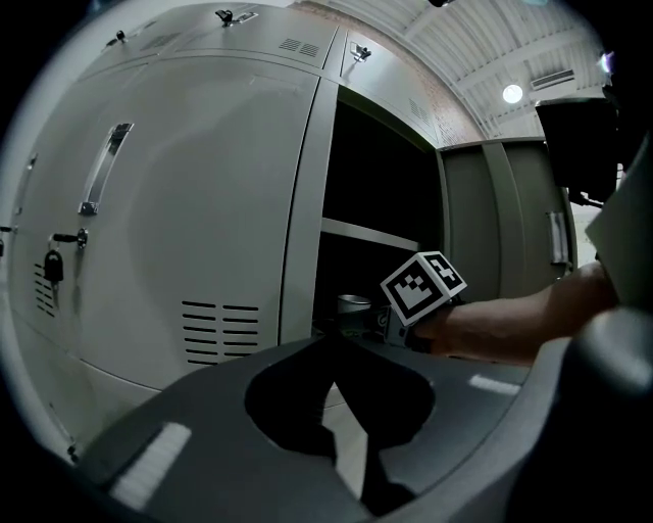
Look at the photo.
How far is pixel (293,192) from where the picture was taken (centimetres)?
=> Roughly 13.4 cm.
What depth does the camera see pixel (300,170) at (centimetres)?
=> Roughly 13.5 cm.
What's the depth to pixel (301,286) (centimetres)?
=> Roughly 13.2 cm.
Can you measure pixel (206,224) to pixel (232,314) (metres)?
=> Roughly 0.074 m.
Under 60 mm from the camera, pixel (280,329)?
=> No.
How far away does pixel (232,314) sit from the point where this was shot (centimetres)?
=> Roughly 10.7 cm.
